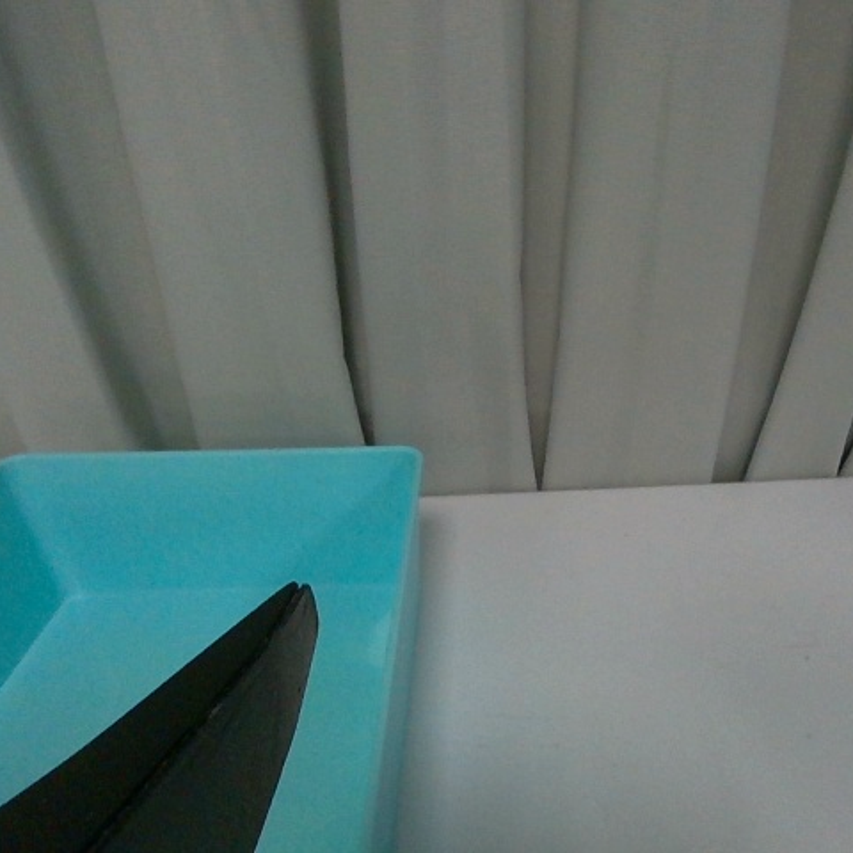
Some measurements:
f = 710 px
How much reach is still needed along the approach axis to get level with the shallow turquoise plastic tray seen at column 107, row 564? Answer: Roughly 10.5 in.
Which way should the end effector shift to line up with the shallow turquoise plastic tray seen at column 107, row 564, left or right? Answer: Going by the photo, left.
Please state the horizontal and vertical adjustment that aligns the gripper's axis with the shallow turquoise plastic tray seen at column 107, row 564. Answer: It's 10.6 in to the left and 8.7 in down.
